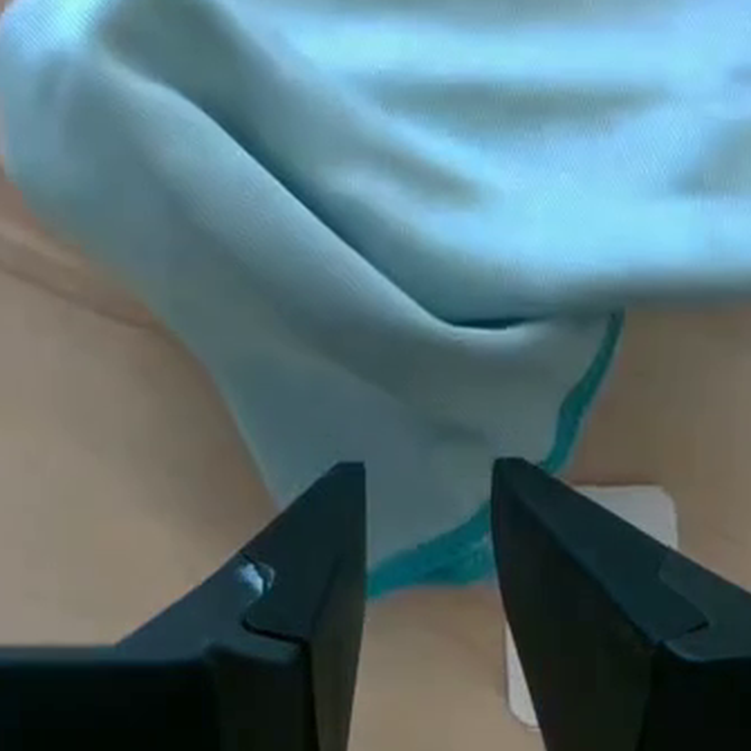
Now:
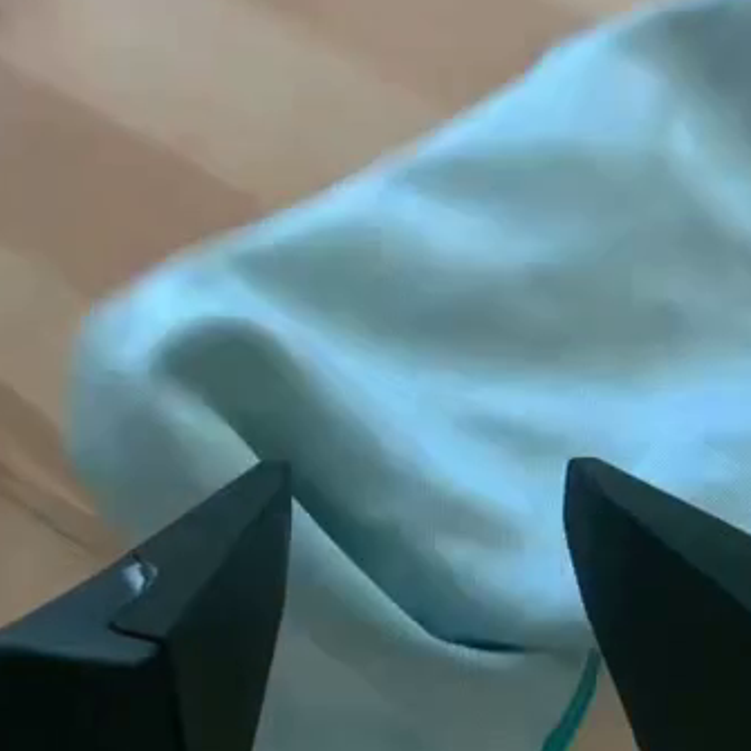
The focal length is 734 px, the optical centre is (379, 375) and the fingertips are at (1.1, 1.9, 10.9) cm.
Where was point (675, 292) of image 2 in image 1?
out of view
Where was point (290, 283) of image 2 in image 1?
out of view
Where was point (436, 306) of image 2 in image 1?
out of view
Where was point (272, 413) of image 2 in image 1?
[227, 88]
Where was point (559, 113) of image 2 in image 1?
out of view
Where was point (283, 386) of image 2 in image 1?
[232, 55]
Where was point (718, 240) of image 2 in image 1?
out of view
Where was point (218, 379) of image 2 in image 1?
[168, 52]
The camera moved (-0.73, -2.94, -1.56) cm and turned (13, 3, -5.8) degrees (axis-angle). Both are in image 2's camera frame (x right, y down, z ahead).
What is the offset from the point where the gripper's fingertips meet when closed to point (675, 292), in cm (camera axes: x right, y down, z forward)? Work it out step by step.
In image 1: out of view, so can't triangulate
Estimated depth ≈ 15.4 cm
Right of the camera = (x - centre x) × depth / focal length = (675 - 379) × 15.4 / 734 = 6.2 cm
Down from the camera = (y - centre y) × depth / focal length = (292 - 375) × 15.4 / 734 = -1.7 cm
From the fingertips = (right, down, depth) - fingertips = (6.2, -1.7, 15.4) - (1.1, 1.9, 10.9) = (5.1, -3.6, 4.5) cm
Would closing now pinch that exact spot? no
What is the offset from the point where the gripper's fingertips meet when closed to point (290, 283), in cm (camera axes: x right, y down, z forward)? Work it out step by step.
In image 1: out of view, so can't triangulate
Estimated depth ≈ 15.1 cm
Right of the camera = (x - centre x) × depth / focal length = (290 - 379) × 15.1 / 734 = -1.8 cm
Down from the camera = (y - centre y) × depth / focal length = (283 - 375) × 15.1 / 734 = -1.9 cm
From the fingertips = (right, down, depth) - fingertips = (-1.8, -1.9, 15.1) - (1.1, 1.9, 10.9) = (-2.9, -3.8, 4.2) cm
Would closing now pinch that exact spot? no
